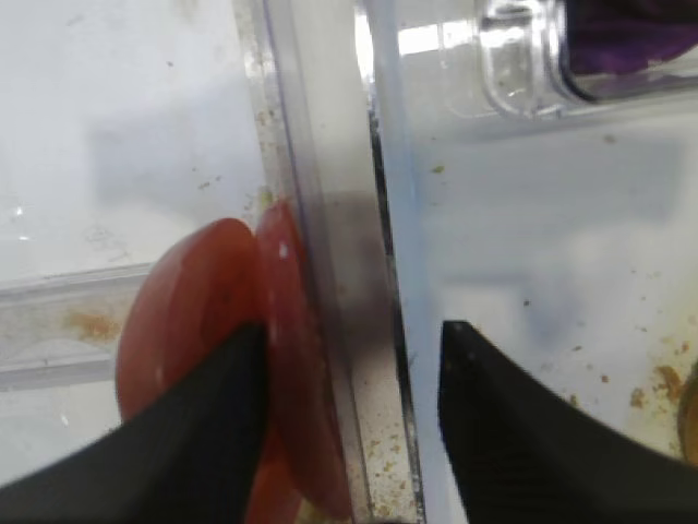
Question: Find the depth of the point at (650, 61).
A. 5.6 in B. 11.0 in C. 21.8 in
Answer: A

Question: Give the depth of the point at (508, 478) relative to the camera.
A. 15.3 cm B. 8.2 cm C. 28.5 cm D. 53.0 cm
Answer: B

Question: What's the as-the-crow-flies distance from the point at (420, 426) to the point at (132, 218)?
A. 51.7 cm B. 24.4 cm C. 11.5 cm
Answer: C

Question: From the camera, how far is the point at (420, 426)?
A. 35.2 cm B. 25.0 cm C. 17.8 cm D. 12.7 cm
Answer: C

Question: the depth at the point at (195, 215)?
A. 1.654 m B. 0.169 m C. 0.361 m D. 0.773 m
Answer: B

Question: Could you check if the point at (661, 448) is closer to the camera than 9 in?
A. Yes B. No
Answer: A

